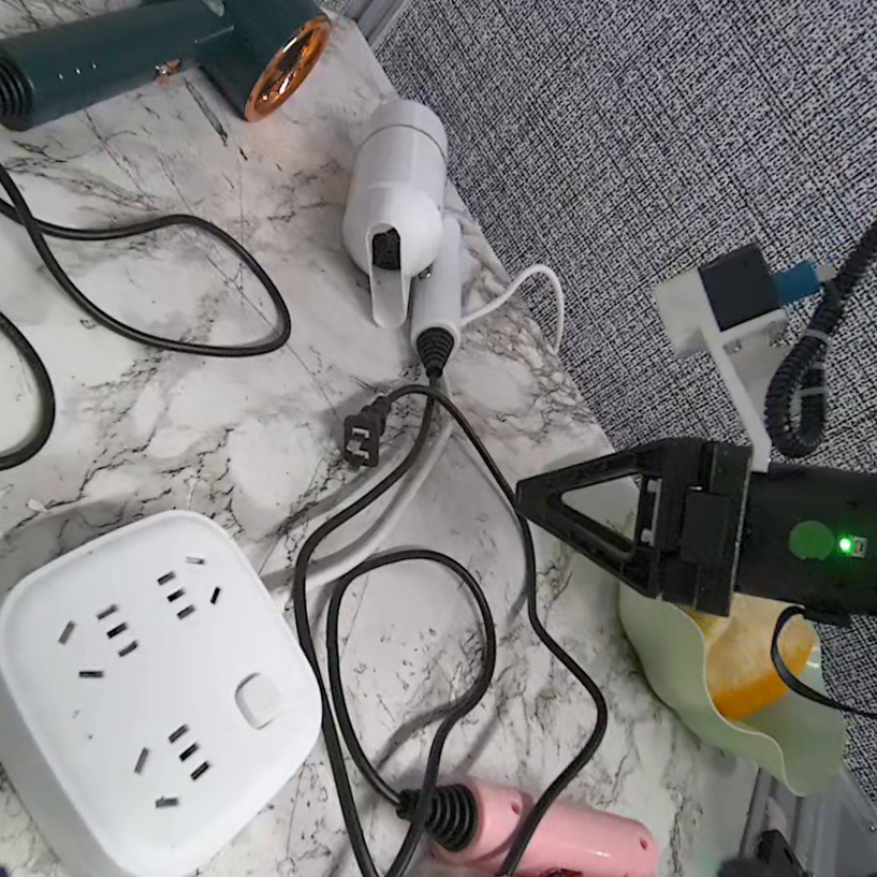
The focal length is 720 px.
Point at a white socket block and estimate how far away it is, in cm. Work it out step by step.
Location: (143, 689)
Opposite edges: (62, 556), (230, 840)
Apparent span = √((230 − 62)² + (840 − 556)²) = 330 px
Physical span ≈ 9.4 cm
Depth = focal length × physical span / apparent span = 720 × 9.4 / 330 = 20.5 cm
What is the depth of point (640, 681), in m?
0.47
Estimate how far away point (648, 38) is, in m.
0.60
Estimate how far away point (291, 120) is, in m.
0.50
